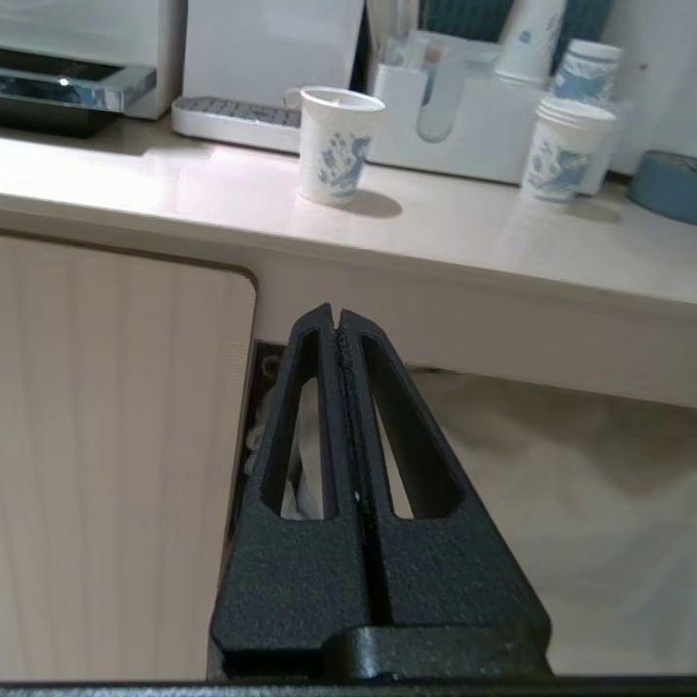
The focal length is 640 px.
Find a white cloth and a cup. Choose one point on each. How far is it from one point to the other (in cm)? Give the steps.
White cloth: pixel (649, 497), depth ≈ 77.6 cm
Cup: pixel (343, 114), depth ≈ 52.5 cm
Difference across the image ≈ 54.9 cm
Depth difference = 77.6 − 52.5 = 25.1 cm
Total distance = √(difference across the image² + depth difference²) = √(54.9² + 25.1²) = 60.4 cm
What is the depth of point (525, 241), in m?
0.57
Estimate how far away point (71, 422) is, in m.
0.61
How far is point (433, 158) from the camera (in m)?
0.70
